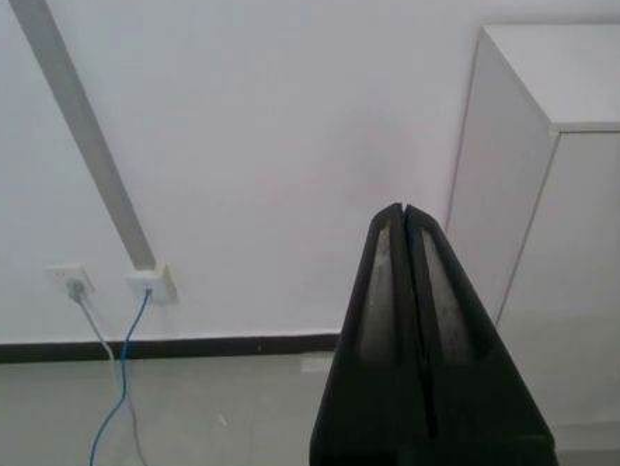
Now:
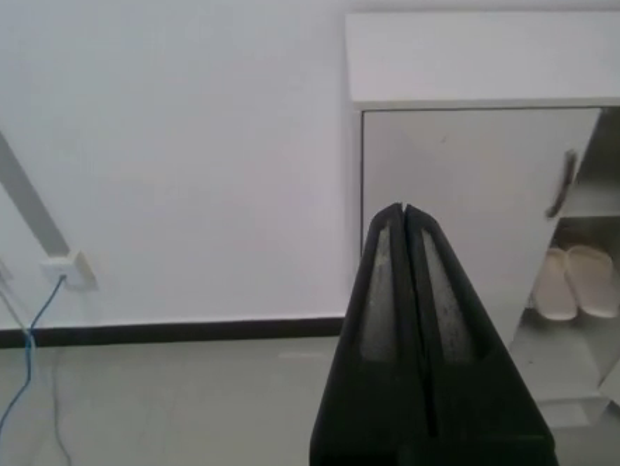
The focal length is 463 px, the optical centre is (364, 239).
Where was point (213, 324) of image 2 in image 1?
[291, 338]
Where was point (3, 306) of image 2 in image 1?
[85, 319]
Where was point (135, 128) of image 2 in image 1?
[243, 141]
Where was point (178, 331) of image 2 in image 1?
[255, 345]
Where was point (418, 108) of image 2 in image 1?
[618, 130]
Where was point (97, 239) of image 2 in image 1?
[187, 252]
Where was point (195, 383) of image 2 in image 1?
[274, 398]
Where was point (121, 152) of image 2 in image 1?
[225, 165]
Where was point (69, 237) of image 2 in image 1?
[156, 251]
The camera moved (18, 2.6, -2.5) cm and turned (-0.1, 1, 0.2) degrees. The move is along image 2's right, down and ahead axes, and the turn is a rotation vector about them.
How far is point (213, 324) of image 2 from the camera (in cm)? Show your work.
Match in image 1: (291, 338)
Lens distortion: small
Without the rotation = (291, 338) rotated by (0.1, -1, -0.2) degrees = (283, 338)
Shift in x = 283 − 213 = 70 px
Pixels from centre = 283 − 364 = -81 px
Depth = (focal length × move right − pixels from centre × move ahead) / shift = (463 × 18 − (-81) × (-2.5)) / 70 = (8334 − 202.5) / 70 = 8131.5 / 70 = 116.2 cm
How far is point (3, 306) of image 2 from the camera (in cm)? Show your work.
Match in image 1: (85, 319)
Lens distortion: small
Without the rotation = (85, 319) rotated by (0.1, -1, -0.2) degrees = (74, 320)
Shift in x = 74 − 3 = 71 px
Pixels from centre = 74 − 364 = -290 px
Depth = (focal length × move right − pixels from centre × move ahead) / shift = (463 × 18 − (-290) × (-2.5)) / 71 = (8334 − 725) / 71 = 7609 / 71 = 107.2 cm
